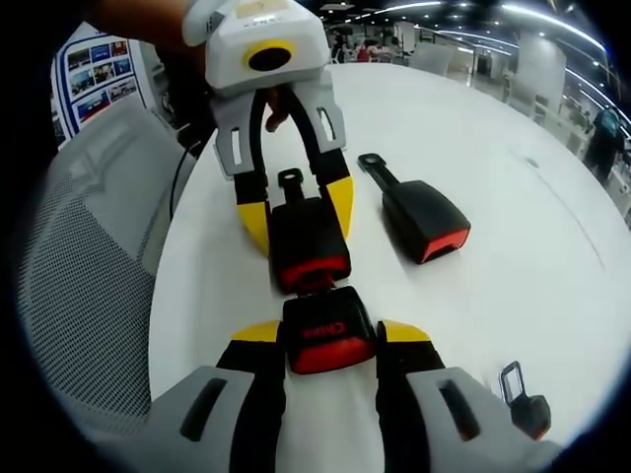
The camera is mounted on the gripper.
What's the depth of pixel 423,311 in this frame? Answer in centimetres.
Answer: 12.4 centimetres.
What's the depth of pixel 461,178 in this frame? Answer in centimetres.
Answer: 21.0 centimetres.
What's the depth of pixel 233,228 in this frame? Answer in centimetres.
Answer: 19.6 centimetres.
What's the depth of pixel 303,56 in this frame? Answer in centimetres.
Answer: 9.6 centimetres.
What's the depth of pixel 344,110 in this frame? Answer in centimetres.
Answer: 38.4 centimetres.
